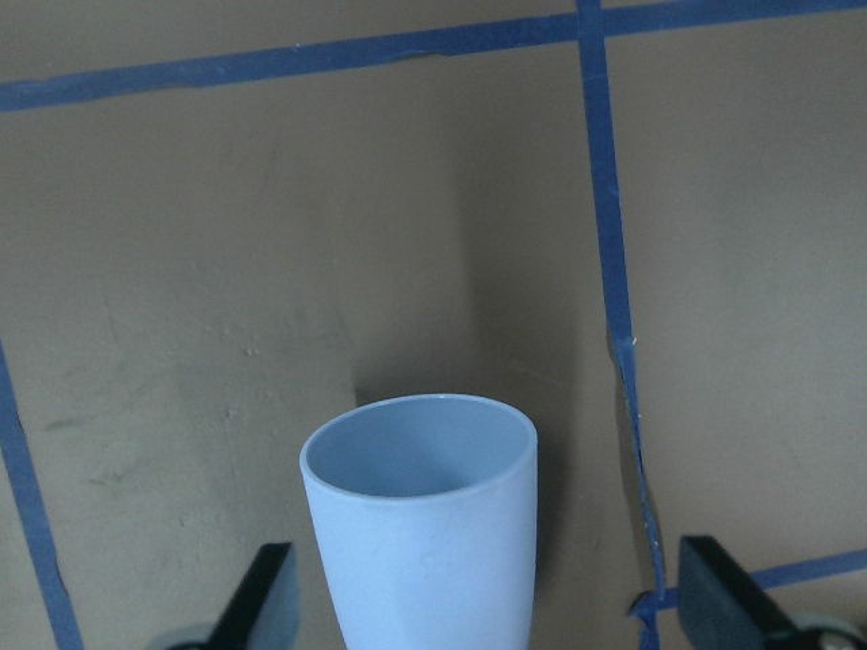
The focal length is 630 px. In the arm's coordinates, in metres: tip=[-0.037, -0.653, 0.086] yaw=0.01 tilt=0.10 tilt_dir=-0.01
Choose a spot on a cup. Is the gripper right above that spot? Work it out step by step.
Cup: at (420, 481)
Spot straight below the gripper: (471, 521)
Offset right in the picture ≈ -0.010 m
Offset up in the picture ≈ -0.012 m (measured in the arm's xy plane; from this camera angle, the point appears above the landing spot)
Picture right, in the arm's axes = (cos(yaw), sin(yaw)) = (cos(0.01), sin(0.01)) = (1.000, 0.010)
Picture up, in the arm's axes = (-sin(yaw), cos(yaw)) = (-0.010, 1.000)
Move = offset right × picture right + offset up × picture up = -0.010 × (1.000, 0.010) + (-0.012) × (-0.010, 1.000) = (-0.010, -0.012) m
New position = tip + move = (-0.037, -0.653) + (-0.010, -0.012) = (-0.047, -0.665) m
Length of the move = √((-0.010)² + (-0.012)²) = 0.016 m
Lined up (within 0.02 m)? 0.016 < 0.02, so yes
